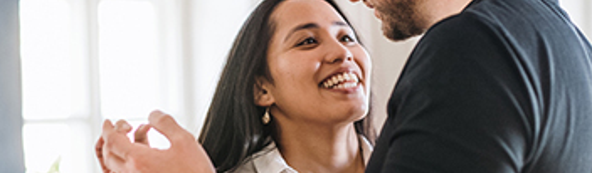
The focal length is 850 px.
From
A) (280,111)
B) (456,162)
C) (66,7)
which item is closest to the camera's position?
(456,162)

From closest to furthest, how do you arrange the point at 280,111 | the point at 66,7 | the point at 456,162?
1. the point at 456,162
2. the point at 280,111
3. the point at 66,7

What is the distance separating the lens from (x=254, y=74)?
1.86 metres

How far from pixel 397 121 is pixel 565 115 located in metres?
0.18

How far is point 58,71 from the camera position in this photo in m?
4.11

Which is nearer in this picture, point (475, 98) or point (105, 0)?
point (475, 98)

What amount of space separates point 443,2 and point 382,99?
2.96 meters

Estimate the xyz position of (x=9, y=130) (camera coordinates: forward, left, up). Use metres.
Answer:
(3.62, 1.23, -0.19)

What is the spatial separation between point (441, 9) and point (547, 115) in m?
0.28

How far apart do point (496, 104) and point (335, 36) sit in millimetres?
1057

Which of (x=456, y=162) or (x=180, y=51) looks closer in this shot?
(x=456, y=162)

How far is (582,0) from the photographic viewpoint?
387 cm

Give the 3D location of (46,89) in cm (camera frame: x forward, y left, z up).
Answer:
(408, 120, -2)

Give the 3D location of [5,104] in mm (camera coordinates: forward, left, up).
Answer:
(3609, 1238, -79)

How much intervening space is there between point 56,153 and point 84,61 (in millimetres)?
467

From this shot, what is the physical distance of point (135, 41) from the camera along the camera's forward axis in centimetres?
433

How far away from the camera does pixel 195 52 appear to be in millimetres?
4378

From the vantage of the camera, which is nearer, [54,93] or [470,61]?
[470,61]

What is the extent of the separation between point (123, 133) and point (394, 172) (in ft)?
1.98

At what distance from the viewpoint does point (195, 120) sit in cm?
428

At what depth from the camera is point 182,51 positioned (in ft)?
14.4

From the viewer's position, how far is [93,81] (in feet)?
13.5

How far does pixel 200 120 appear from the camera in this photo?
4144 millimetres
